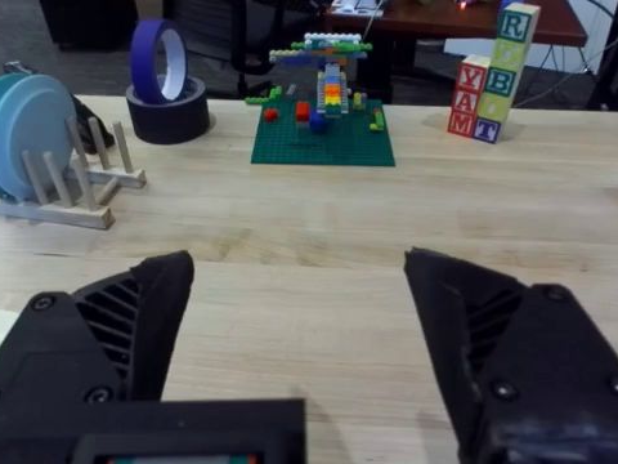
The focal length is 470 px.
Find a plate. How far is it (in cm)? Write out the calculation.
Location: (35, 108)
Endpoints: (26, 199), (34, 75)
Size in the image = sqrt((34 - 26)**2 + (199 - 75)**2) = 124 px
True size ~ 11.1 cm
Depth = focal length * true size / size in the image = 470 * 11.1 / 124 = 42.1 cm
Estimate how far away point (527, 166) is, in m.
0.52
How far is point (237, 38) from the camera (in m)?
1.80
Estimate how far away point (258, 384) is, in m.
0.32
